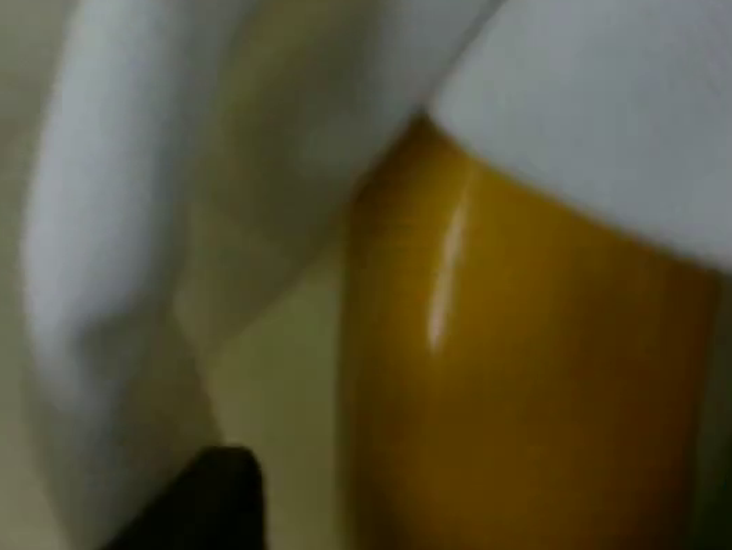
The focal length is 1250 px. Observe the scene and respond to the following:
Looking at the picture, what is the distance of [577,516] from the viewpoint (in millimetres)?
121

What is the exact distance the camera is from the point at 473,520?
12.0 cm

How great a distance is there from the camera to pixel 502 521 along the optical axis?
4.73 inches

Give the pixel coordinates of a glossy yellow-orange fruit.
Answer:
[508,356]

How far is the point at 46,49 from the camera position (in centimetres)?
17.3

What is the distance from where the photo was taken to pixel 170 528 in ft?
0.330
